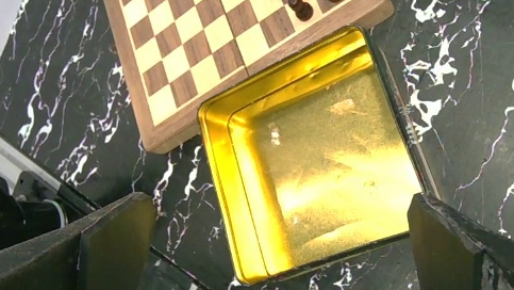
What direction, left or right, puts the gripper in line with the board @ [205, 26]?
Left
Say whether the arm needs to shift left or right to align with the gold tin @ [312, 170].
Right
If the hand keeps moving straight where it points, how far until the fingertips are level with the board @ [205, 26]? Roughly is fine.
32 centimeters
